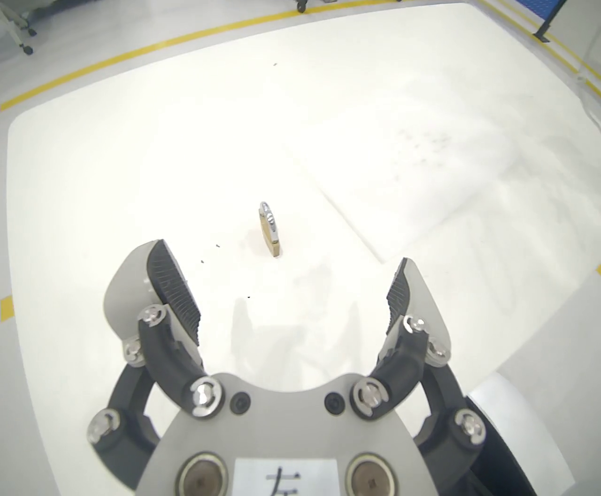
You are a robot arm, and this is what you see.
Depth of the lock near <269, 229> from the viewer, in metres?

0.206 m

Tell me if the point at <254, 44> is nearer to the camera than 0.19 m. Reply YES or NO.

NO

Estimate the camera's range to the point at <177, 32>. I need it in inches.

60.8 in

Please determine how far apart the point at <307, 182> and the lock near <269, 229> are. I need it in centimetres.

10.6 cm

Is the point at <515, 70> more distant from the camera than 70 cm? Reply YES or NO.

NO

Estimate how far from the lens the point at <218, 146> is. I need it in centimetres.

29.0 cm

